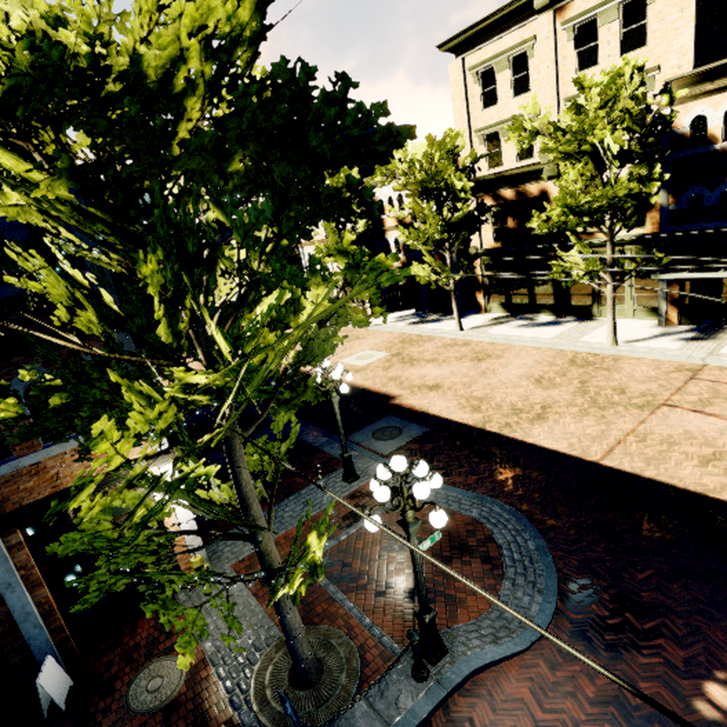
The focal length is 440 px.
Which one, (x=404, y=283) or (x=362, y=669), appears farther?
(x=404, y=283)

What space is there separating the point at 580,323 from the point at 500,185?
8.73 meters

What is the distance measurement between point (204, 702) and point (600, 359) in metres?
17.5

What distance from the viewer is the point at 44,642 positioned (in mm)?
7738

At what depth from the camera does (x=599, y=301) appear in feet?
74.6

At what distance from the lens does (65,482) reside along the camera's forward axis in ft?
25.4

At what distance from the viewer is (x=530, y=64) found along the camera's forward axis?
21482 millimetres

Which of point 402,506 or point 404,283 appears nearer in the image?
point 402,506

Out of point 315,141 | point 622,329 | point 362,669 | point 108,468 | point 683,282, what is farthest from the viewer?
point 622,329

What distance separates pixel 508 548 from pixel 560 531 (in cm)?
127

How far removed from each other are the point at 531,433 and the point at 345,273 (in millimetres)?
10460

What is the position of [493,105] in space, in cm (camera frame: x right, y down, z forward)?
(672, -1353, 2361)

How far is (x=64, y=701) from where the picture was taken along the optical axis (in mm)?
7407

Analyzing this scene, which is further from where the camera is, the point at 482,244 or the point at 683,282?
the point at 482,244

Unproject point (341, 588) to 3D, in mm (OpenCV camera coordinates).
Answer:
(-477, 4586, 8980)

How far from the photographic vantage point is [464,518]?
1057 cm

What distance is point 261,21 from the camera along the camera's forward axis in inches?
141

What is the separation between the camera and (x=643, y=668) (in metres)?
6.83

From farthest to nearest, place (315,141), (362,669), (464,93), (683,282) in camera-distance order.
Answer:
1. (464,93)
2. (683,282)
3. (362,669)
4. (315,141)

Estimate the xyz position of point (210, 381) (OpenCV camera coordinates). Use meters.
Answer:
(-1.35, 0.16, 3.78)

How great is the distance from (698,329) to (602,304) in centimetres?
439

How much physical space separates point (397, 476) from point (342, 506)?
5.81m

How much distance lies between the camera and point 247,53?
372 cm
